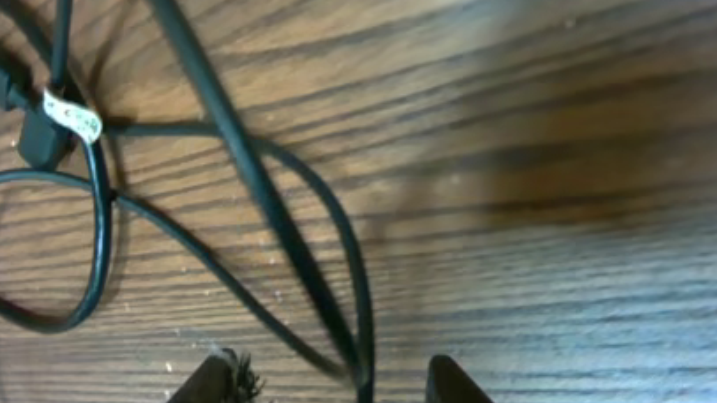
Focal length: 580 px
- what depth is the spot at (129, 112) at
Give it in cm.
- It's 16 centimeters away.
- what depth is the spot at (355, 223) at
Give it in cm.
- It's 14 centimeters away.
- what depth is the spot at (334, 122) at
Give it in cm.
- It's 13 centimeters away.
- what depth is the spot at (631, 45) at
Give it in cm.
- It's 10 centimeters away.
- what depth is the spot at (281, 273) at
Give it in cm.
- It's 15 centimeters away.
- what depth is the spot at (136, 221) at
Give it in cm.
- It's 17 centimeters away.
